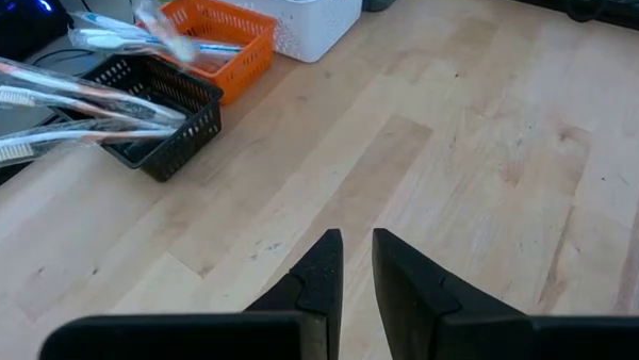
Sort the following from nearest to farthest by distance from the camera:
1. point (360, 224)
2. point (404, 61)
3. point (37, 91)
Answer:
point (360, 224), point (37, 91), point (404, 61)

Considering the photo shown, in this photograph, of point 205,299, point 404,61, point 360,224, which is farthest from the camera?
point 404,61

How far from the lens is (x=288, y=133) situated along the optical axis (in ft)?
1.222

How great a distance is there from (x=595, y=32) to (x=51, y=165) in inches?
26.18

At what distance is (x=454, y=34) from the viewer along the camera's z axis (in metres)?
0.448

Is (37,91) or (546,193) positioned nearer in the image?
(546,193)

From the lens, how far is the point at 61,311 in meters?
0.282

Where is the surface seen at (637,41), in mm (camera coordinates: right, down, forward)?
(390, -171, 417)

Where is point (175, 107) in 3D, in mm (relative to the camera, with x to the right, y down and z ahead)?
(-170, -86, 405)

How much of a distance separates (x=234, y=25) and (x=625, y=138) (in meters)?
0.448

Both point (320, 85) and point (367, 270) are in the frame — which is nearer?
point (367, 270)

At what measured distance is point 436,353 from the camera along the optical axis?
0.197ft

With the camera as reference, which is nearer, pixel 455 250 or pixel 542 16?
pixel 455 250

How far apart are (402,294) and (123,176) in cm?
35.8

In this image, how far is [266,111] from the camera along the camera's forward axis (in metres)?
0.393

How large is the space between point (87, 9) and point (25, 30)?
0.404 meters

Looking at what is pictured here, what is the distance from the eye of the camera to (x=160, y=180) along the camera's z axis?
34.1 cm

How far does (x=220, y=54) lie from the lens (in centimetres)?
39.5

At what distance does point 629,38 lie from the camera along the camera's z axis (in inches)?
16.53

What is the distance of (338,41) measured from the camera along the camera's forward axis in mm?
457

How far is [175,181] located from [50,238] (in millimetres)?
121

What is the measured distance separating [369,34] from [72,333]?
1.587 ft

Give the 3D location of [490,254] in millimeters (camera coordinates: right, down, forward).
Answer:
(142, 61, 284)
